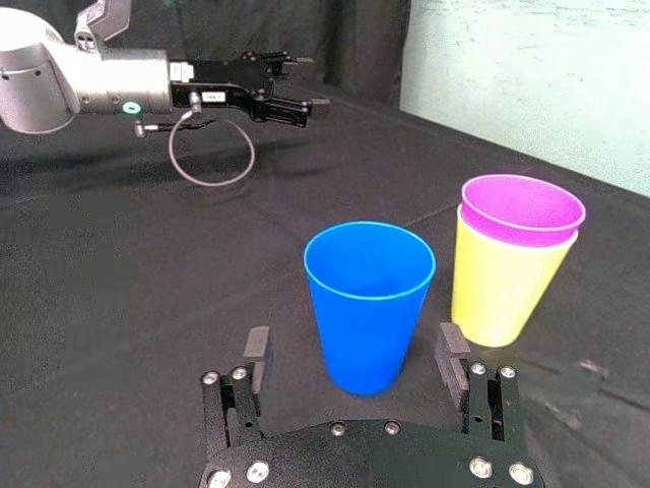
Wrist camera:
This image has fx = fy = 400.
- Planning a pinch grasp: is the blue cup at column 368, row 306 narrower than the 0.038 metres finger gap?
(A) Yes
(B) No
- B
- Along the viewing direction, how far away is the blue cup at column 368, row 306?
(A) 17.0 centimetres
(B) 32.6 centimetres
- A
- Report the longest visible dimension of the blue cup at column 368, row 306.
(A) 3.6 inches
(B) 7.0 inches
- A
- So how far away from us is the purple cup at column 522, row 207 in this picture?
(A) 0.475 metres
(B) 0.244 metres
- B
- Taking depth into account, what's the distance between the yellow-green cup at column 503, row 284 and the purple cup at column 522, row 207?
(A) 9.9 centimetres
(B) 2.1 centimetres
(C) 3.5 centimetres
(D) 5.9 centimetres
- D
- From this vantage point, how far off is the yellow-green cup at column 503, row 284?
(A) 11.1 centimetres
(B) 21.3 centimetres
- B
